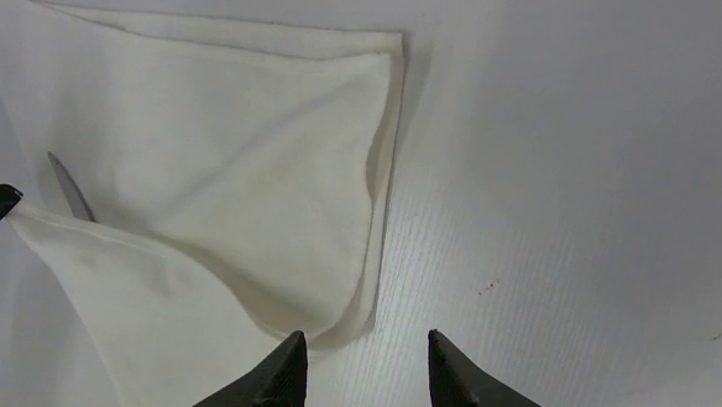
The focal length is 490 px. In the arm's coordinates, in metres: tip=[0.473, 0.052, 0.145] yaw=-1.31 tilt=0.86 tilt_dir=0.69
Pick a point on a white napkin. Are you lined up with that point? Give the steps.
White napkin: at (224, 145)
Where the gripper would land if it went straight down: (472, 284)
Error right in the picture ≈ -0.171 m
Error up in the picture ≈ 0.087 m
Picture right, in the arm's axes = (cos(yaw), sin(yaw)) = (cos(-1.31), sin(-1.31)) = (0.258, -0.966)
Picture up, in the arm's axes = (-sin(yaw), cos(yaw)) = (0.966, 0.258)
Move = error right × picture right + error up × picture up = -0.171 × (0.258, -0.966) + 0.087 × (0.966, 0.258) = (0.040, 0.188) m
New position = tip + move = (0.473, 0.052) + (0.040, 0.188) = (0.513, 0.240) m
Distance to move = √(0.040² + 0.188²) = 0.192 m
Lined up (within 0.02 m)? 0.192 ≥ 0.02, so no
